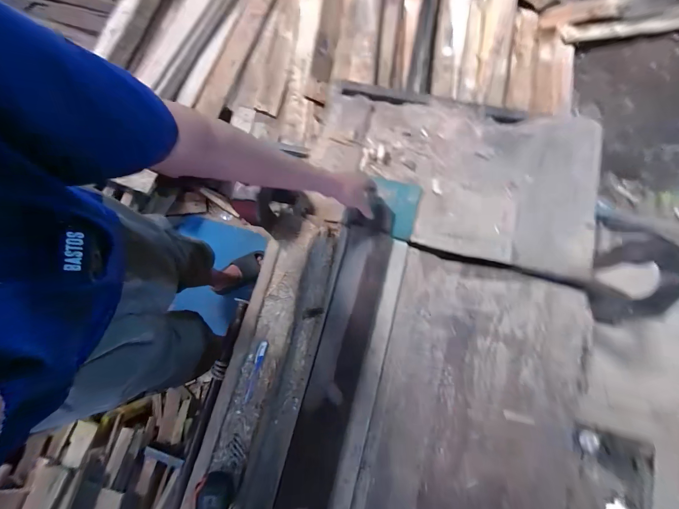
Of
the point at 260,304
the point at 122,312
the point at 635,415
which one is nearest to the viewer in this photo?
the point at 122,312

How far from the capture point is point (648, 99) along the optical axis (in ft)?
5.09

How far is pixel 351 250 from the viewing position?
0.65 m

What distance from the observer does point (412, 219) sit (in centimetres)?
69.3

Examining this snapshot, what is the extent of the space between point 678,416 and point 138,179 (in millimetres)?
1765

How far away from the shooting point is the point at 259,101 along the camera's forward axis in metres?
1.16

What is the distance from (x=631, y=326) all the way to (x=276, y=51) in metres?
1.47

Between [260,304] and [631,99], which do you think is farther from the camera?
[631,99]

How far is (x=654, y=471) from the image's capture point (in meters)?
1.08

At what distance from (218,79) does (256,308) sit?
103.5 cm

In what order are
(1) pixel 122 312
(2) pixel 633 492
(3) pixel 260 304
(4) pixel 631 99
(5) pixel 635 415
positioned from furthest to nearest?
1. (4) pixel 631 99
2. (2) pixel 633 492
3. (5) pixel 635 415
4. (3) pixel 260 304
5. (1) pixel 122 312

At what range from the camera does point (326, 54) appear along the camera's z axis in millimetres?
1143

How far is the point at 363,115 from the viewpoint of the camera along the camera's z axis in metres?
0.76

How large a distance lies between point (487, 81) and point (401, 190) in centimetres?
112.9

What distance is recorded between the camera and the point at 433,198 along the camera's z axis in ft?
2.33

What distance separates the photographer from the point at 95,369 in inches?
20.09

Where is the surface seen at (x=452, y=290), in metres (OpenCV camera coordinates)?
(0.258, 0.082, 0.674)

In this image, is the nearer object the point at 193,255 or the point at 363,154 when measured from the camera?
the point at 363,154

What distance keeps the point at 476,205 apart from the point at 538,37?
5.102 feet

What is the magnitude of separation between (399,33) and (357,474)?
1450mm

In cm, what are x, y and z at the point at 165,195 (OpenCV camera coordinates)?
(-75.2, -25.6, 127.2)

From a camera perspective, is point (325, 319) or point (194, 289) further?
point (194, 289)

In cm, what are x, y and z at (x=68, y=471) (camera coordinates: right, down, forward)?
(-62.0, 49.8, 67.6)
